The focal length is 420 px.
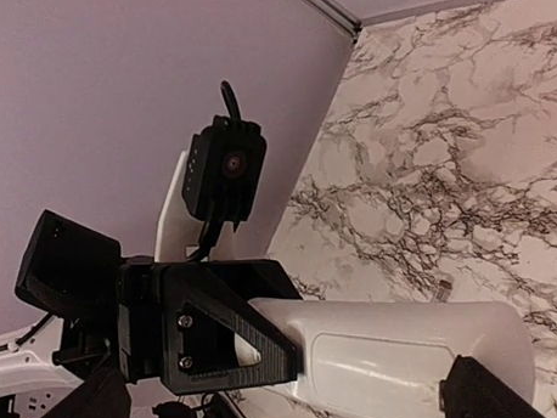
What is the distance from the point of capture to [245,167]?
0.22 m

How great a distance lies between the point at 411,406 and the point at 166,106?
0.64 meters

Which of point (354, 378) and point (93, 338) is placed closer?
point (354, 378)

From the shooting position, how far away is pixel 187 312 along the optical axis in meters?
0.19

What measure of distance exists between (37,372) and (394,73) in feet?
2.02

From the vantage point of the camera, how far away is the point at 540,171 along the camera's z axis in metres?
0.37

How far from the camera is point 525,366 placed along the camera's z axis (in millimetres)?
96

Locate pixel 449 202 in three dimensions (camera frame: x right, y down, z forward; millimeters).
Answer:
(197, -6, 458)

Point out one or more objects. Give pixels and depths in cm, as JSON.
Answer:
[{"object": "remote", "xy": [411, 357], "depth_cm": 11.3}]

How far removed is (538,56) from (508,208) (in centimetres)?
19.2

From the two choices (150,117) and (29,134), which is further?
(150,117)

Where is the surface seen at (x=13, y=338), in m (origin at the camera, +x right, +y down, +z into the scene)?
(-0.246, 0.125, 0.327)

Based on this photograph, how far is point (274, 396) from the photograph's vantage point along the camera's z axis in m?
0.57

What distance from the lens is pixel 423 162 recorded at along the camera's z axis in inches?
20.13

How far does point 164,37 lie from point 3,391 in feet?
1.88

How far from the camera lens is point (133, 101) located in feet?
2.10

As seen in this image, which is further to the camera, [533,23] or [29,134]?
[29,134]

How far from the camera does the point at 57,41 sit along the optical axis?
560 millimetres
